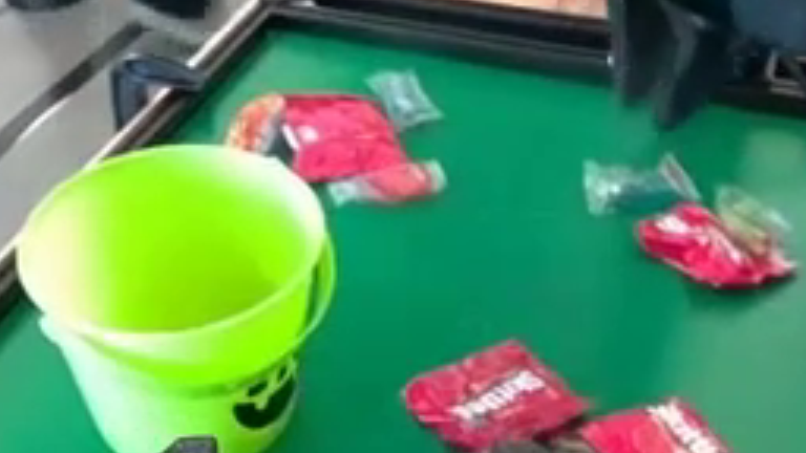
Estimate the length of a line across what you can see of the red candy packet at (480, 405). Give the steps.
Real size: about 7.8 cm
Endpoints: (427, 426), (556, 375)
Apparent size = sqrt((556 - 427)^2 + (426 - 375)^2) = 139 px
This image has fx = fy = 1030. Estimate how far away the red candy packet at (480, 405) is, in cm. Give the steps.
Depth = focal length * real size / apparent size = 1030 * 7.8 / 139 = 57.8 cm
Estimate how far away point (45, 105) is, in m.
2.462
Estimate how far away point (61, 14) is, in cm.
281.6
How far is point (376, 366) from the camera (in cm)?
57.4
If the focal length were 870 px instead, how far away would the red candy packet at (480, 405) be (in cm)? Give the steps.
Depth = focal length * real size / apparent size = 870 * 7.8 / 139 = 48.8 cm
